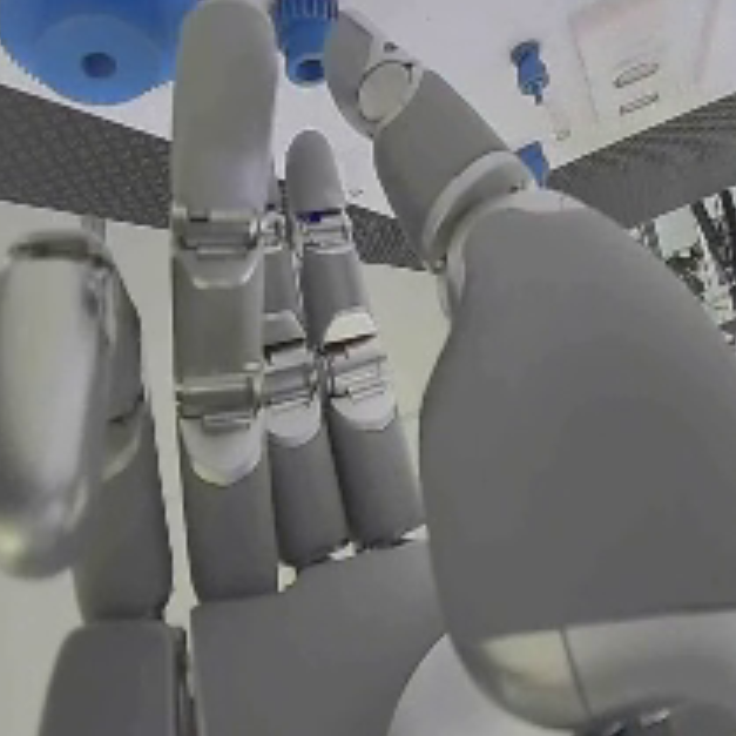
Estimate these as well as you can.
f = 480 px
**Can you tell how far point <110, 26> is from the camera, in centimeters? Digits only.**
10.0

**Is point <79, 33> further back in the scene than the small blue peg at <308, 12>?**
Nope

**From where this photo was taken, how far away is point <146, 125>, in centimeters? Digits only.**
18.1

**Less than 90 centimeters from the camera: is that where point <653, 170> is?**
Yep

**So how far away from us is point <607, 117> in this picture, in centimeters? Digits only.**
24.4

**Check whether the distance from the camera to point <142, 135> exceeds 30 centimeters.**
Nope

